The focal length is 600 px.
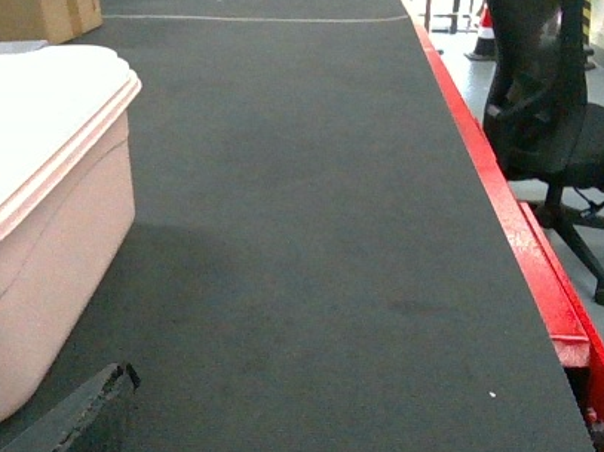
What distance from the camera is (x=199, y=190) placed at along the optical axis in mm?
659

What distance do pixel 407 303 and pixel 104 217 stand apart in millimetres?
249

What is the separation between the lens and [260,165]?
72.0 centimetres

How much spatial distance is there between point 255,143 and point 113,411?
0.70 m

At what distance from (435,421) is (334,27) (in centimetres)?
120.2

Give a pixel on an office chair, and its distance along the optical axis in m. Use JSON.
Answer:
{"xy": [560, 101], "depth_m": 1.648}

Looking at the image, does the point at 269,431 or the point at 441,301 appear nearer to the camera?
the point at 269,431

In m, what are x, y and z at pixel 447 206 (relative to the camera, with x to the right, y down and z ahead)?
(0.153, -0.020, 0.622)

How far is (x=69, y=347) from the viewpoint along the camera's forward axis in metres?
0.42

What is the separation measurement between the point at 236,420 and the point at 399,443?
0.335 feet

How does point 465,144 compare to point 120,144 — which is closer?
point 120,144

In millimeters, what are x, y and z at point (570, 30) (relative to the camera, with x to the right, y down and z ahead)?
(673, -491, 1481)

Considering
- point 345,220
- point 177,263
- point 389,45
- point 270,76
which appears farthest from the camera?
point 389,45

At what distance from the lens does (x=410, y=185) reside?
0.67 metres

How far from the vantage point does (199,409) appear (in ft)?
1.24

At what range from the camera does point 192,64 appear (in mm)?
1113

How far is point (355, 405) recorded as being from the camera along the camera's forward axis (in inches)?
14.94

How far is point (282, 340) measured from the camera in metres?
0.43
